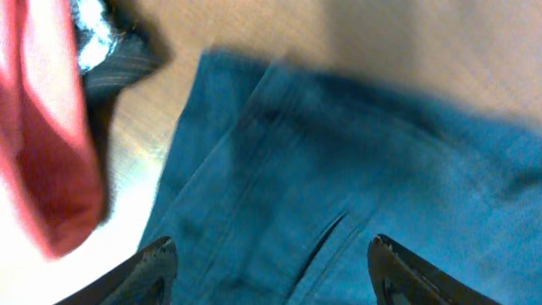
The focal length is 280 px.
What lateral offset separates the cloth at (320,160) from the gripper's fingertips? The left/right displacement of the cloth at (320,160) relative to the tool tip is 1.4 inches right.
What is the distance between the camera and the cloth at (320,160)? The z-distance from the camera to the cloth at (320,160) is 7.9 inches.
